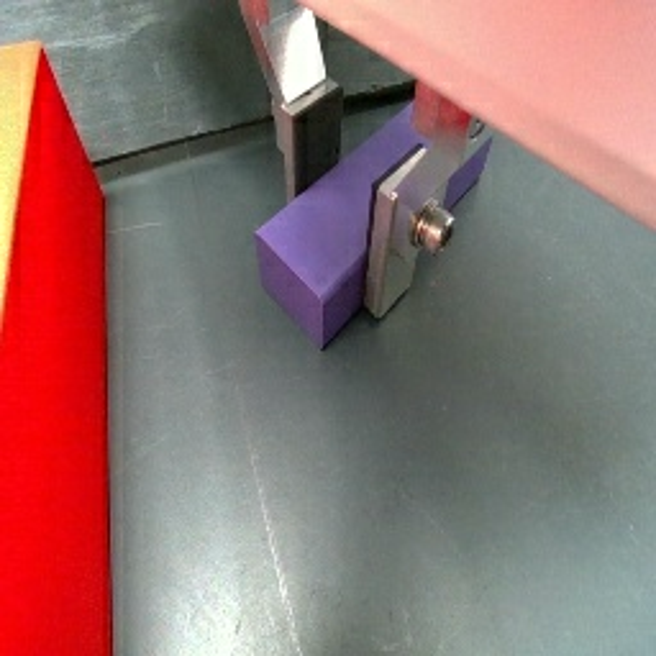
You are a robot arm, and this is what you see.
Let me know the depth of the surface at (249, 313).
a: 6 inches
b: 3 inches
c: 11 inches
a: 6 inches

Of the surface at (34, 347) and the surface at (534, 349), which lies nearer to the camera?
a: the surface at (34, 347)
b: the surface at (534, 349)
a: the surface at (34, 347)

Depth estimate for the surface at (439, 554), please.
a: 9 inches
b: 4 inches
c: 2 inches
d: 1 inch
b: 4 inches

